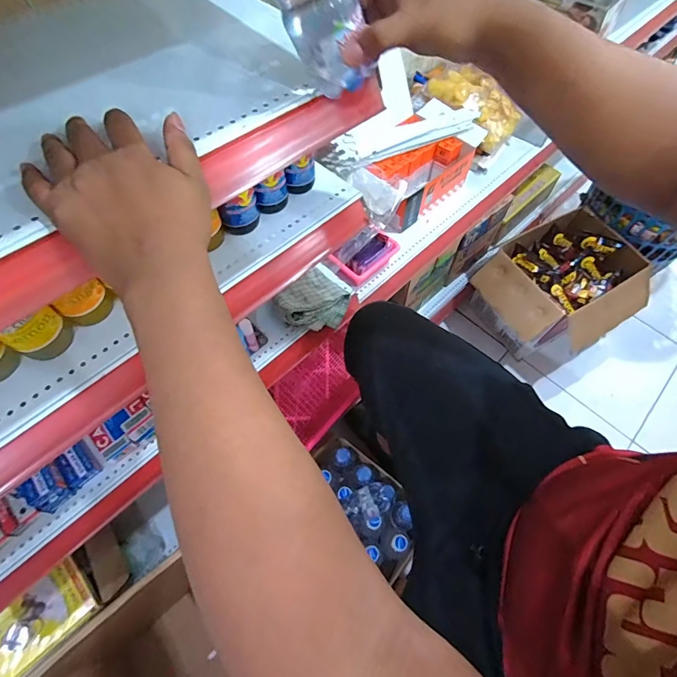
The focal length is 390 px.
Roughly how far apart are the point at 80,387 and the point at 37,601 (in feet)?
1.82

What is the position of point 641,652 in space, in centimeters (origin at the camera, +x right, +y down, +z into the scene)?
(19.8, 20.4, 26.2)

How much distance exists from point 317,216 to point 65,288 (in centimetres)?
32.6

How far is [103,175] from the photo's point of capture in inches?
10.64

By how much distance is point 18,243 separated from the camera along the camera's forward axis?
10.85 inches

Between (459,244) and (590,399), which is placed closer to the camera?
(459,244)

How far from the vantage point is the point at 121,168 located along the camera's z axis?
275 millimetres

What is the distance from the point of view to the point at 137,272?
0.824 feet

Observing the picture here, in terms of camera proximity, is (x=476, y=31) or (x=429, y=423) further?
(x=429, y=423)

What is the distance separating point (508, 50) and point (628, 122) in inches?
4.81

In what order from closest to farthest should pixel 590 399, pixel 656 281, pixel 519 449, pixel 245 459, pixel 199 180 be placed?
pixel 245 459, pixel 199 180, pixel 519 449, pixel 590 399, pixel 656 281

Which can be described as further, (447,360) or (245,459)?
(447,360)

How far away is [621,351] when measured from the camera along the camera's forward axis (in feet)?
3.96

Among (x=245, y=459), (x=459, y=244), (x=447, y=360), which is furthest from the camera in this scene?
(x=459, y=244)

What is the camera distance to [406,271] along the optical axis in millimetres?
907

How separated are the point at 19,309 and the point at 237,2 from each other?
43.4 cm

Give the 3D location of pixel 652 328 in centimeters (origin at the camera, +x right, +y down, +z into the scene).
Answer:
(101.0, -3.5, 124.3)

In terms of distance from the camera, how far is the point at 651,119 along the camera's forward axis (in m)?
0.32

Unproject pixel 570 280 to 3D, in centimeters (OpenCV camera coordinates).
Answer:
(65.1, -16.3, 108.1)

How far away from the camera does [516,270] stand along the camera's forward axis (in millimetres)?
1007

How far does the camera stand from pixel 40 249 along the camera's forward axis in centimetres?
28.1

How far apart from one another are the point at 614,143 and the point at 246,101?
13.40 inches

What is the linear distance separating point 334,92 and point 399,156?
0.56 m
